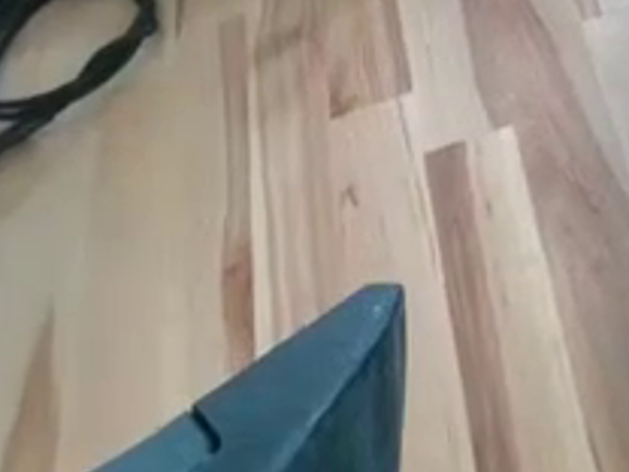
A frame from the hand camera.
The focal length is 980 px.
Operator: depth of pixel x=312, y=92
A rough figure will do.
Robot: 52 centimeters
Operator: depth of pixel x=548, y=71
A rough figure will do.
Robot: 46 centimeters
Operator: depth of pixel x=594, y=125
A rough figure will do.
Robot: 43 centimeters
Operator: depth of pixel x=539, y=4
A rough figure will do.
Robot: 48 centimeters
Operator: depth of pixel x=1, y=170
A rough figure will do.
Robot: 58 centimeters
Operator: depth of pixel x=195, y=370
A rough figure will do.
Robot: 46 centimeters
